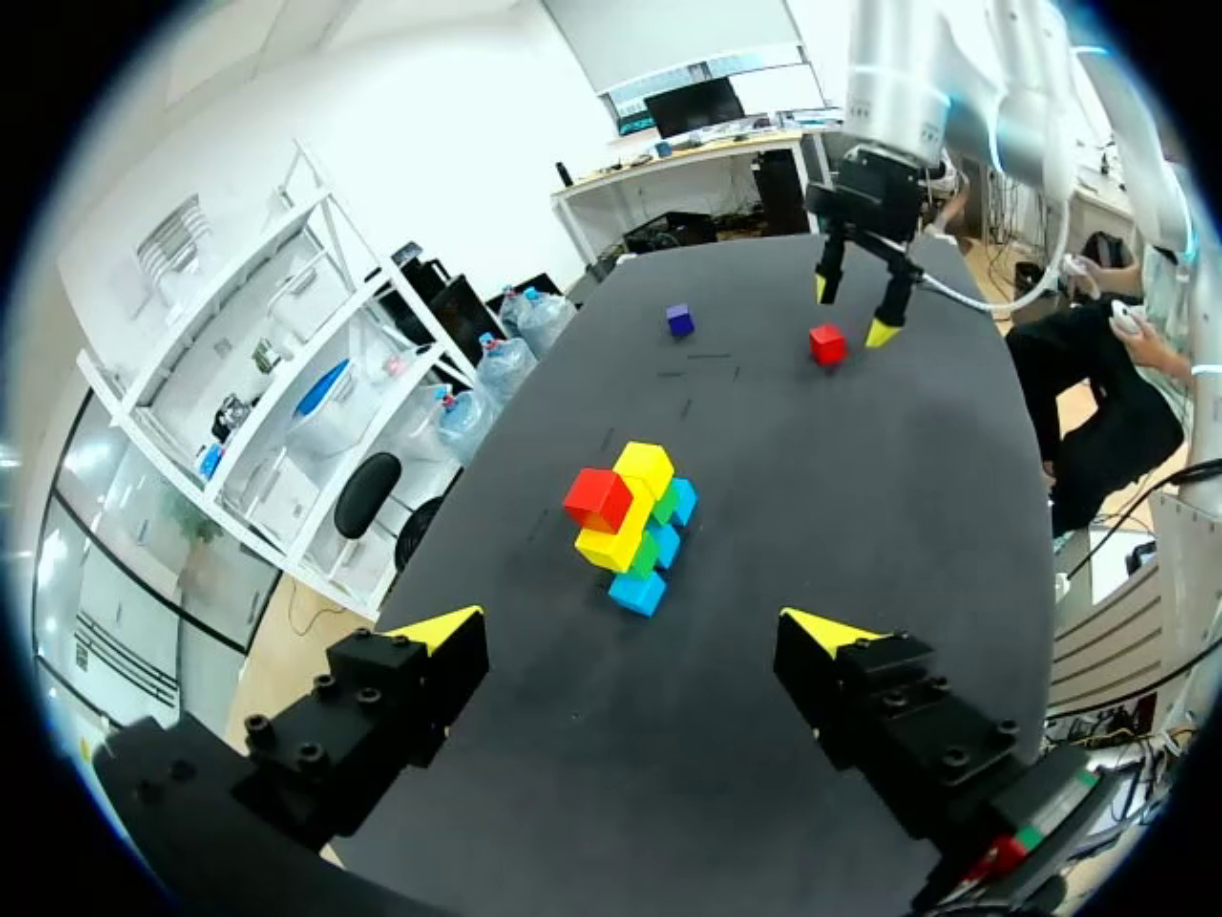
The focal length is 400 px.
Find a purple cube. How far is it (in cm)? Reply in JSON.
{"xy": [680, 323], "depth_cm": 52.0}
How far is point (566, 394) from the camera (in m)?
0.551
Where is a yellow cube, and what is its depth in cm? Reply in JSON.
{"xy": [642, 459], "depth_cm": 29.5}
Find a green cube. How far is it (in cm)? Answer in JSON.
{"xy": [646, 554], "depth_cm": 29.3}
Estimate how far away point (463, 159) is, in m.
1.783
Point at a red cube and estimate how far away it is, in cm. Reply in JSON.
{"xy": [600, 497], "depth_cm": 25.0}
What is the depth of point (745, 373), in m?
0.438
